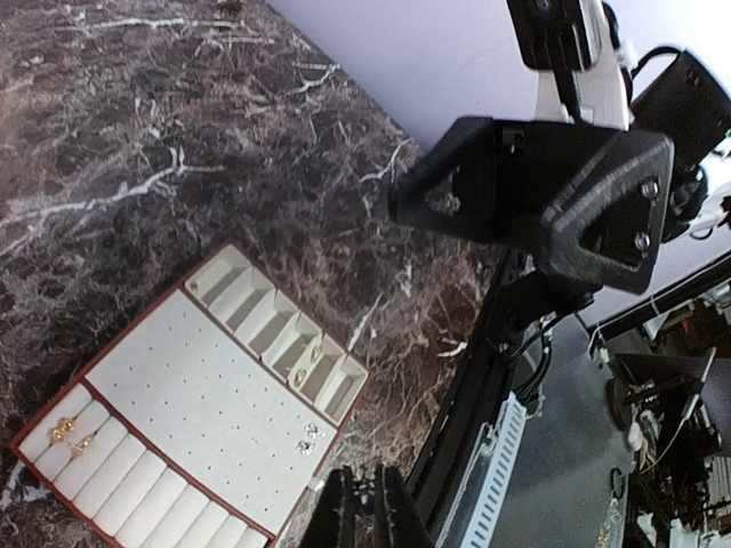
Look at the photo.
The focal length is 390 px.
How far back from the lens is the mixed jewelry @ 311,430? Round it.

25 centimeters.

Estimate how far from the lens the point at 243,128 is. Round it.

39 centimeters.

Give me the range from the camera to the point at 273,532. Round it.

20 centimeters.

